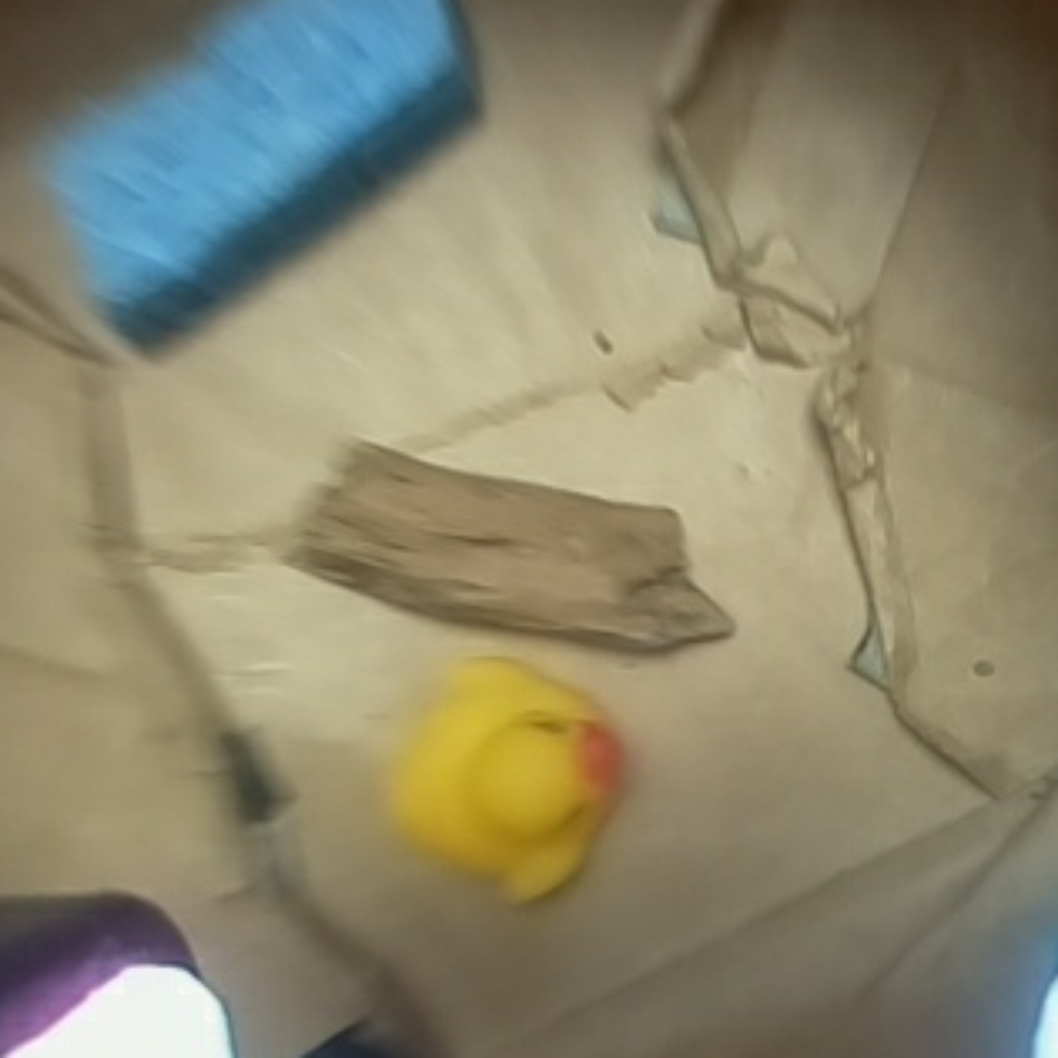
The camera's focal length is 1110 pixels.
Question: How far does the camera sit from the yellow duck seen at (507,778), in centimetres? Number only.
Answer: 15.3

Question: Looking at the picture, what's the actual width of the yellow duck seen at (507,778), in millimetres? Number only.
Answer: 31

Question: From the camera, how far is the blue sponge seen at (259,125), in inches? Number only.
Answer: 6.3

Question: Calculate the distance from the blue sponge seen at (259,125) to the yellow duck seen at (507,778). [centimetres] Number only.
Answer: 10.1

